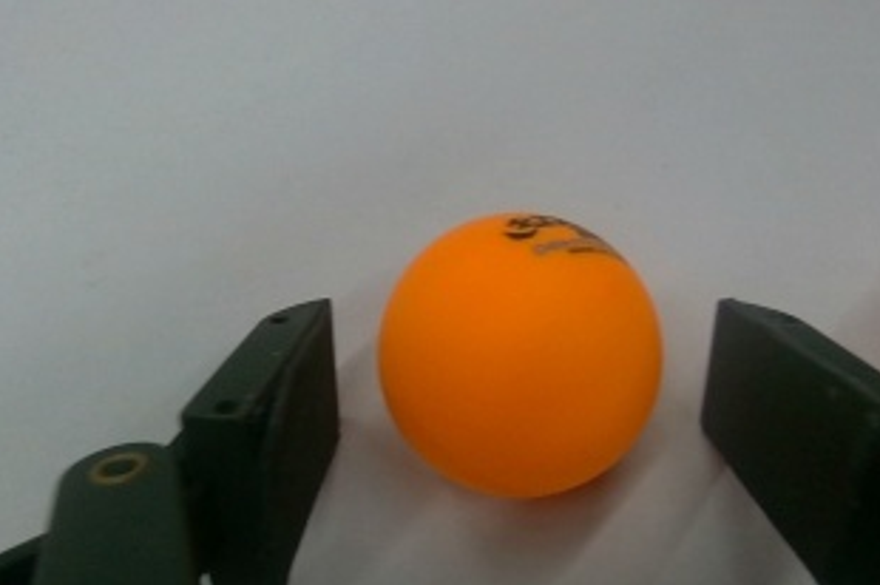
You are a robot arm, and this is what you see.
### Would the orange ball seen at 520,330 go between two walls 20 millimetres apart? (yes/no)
No.

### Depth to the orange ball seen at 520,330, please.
2.9 inches.

